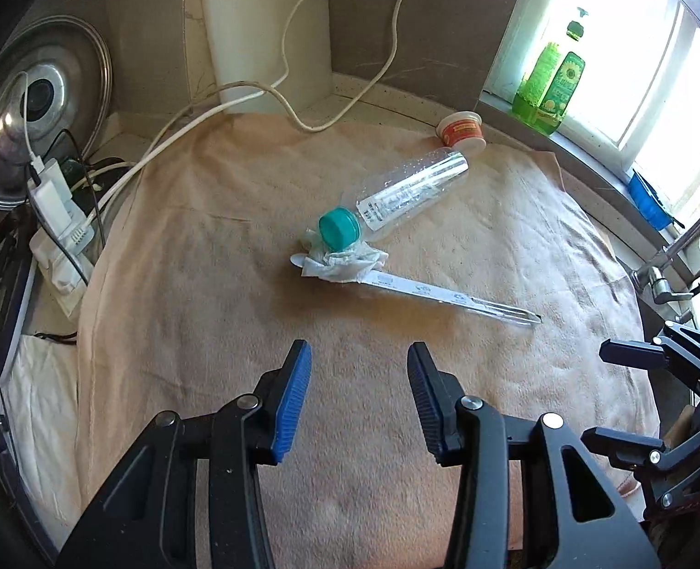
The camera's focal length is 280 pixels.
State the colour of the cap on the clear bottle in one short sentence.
The cap is teal green.

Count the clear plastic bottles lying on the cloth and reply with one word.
One

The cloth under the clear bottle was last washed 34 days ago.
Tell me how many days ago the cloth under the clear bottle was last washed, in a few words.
34 days ago

What's the distance to the teal cap @ (x=338, y=227) from the camera position? A rough figure will do.
8 in

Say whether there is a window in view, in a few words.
Yes, there is.

Compute the norm of the vector from the beige towel @ (x=218, y=285) to the green soap bottle @ (x=551, y=82). A rough figure will do.
22 in

